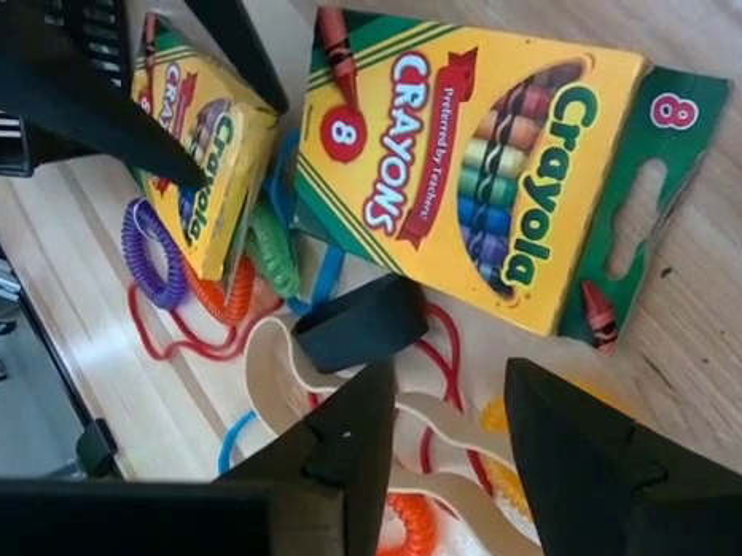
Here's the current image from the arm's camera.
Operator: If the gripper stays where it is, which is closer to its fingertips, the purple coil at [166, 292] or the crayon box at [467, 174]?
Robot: the crayon box
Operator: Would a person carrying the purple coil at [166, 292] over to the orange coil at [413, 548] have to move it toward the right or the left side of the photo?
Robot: right
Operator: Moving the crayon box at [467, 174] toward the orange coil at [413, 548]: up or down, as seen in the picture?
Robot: down
